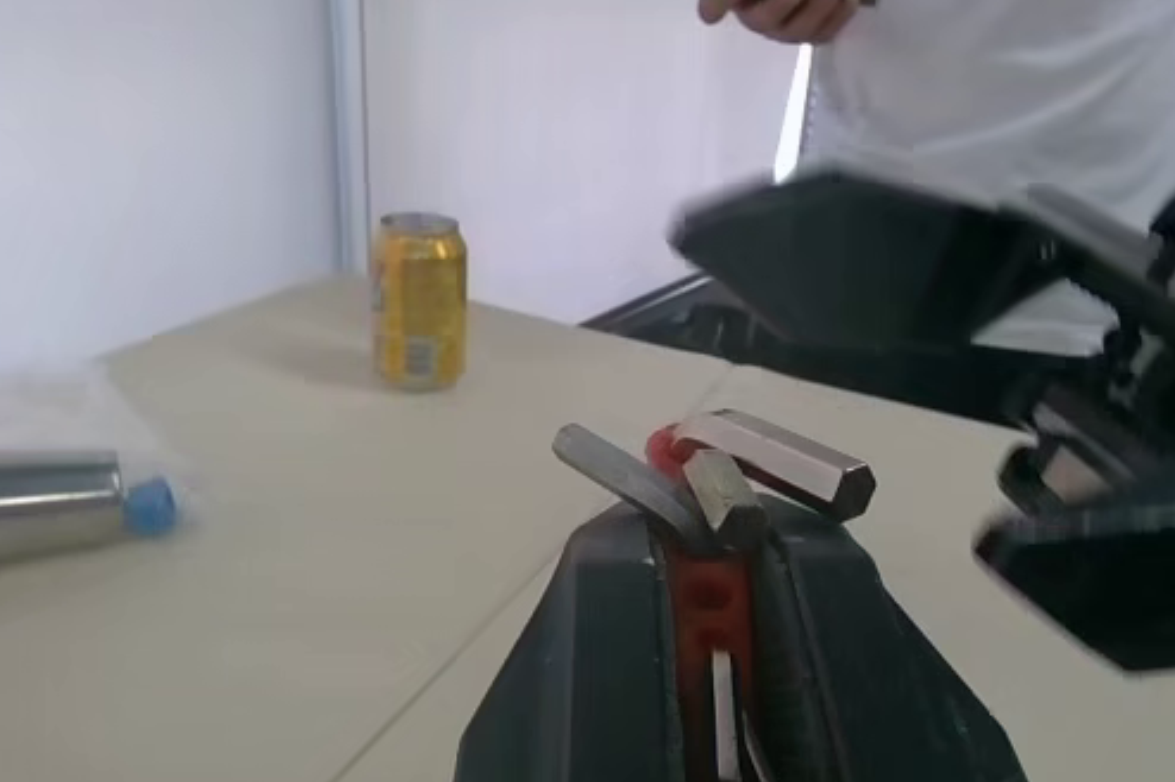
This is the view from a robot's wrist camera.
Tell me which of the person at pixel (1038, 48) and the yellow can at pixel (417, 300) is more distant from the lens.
the person
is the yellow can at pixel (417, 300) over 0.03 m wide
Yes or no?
yes
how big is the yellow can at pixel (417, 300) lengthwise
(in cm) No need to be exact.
12 cm
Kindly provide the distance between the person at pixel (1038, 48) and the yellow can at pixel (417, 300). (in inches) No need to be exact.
23 in
